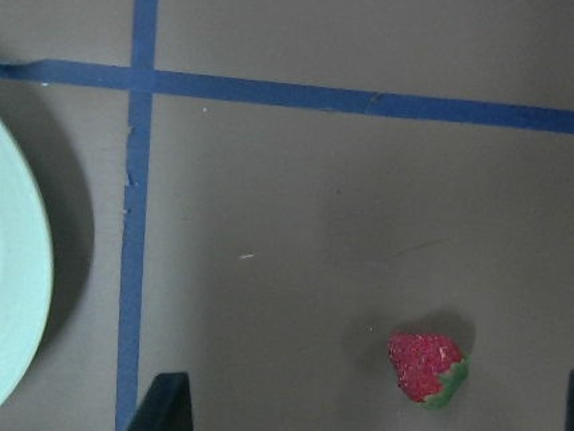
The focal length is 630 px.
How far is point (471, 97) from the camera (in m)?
0.270
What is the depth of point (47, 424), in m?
0.298
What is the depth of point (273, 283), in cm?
28.6
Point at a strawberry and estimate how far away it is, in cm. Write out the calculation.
Location: (430, 364)
Opposite edges: (428, 333), (428, 407)
Apparent size = 407 - 333 = 74 px
Real size ≈ 3.1 cm
Distance from the camera = focal length × real size / apparent size = 630 × 3.1 / 74 = 26.4 cm
